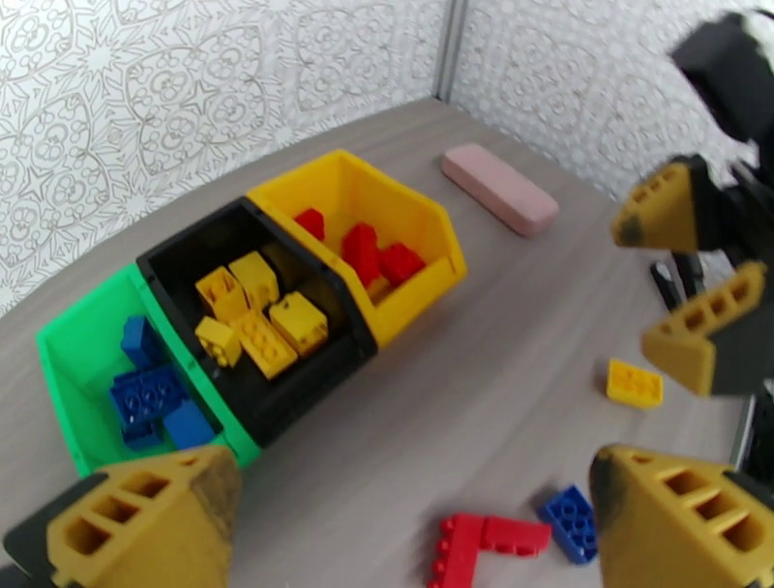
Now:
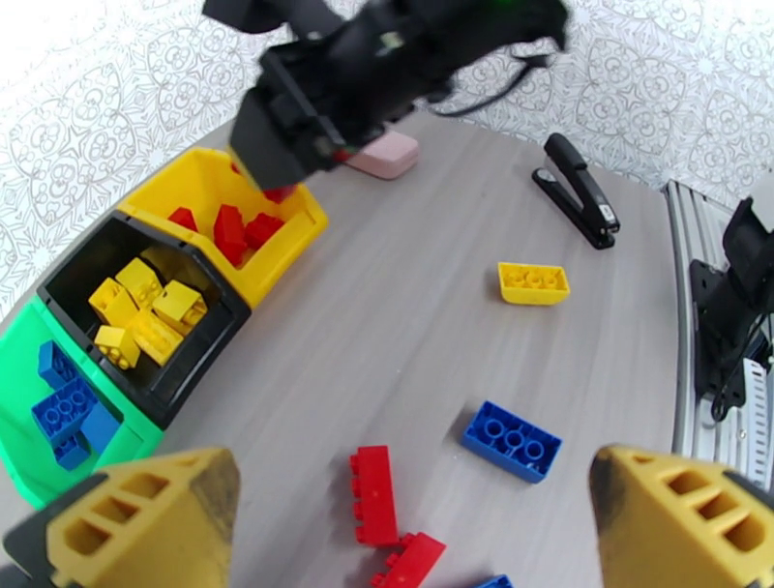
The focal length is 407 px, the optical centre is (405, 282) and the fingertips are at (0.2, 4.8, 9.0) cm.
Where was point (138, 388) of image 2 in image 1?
[242, 399]
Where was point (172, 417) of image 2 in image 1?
[274, 437]
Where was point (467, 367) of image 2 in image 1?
[561, 449]
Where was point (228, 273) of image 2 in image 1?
[366, 310]
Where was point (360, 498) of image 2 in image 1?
[445, 559]
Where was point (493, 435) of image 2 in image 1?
[566, 514]
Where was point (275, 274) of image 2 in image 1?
[409, 318]
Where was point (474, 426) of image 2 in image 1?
[555, 504]
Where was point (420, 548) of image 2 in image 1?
out of view
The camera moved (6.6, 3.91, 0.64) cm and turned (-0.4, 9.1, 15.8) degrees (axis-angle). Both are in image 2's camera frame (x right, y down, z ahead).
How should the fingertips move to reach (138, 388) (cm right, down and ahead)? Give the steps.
Match in image 1: (242, 399)
Lens distortion: too large to triangulate
Estimated depth ≈ 22.0 cm
Right of the camera ≈ -18.2 cm
Down from the camera ≈ 7.2 cm
From the fingertips = (right, down, depth) − fingertips = (-18.2, 7.2, 22.0) − (0.2, 4.8, 9.0) = (-18.4, 2.4, 13.0) cm
Is that point where the fingertips would close? no
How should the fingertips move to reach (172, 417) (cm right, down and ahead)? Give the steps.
Match in image 1: (274, 437)
Lens distortion: too large to triangulate
Estimated depth ≈ 23.5 cm
Right of the camera ≈ -16.4 cm
Down from the camera ≈ 9.5 cm
From the fingertips = (right, down, depth) − fingertips = (-16.4, 9.5, 23.5) − (0.2, 4.8, 9.0) = (-16.6, 4.7, 14.5) cm
Is that point where the fingertips would close? no
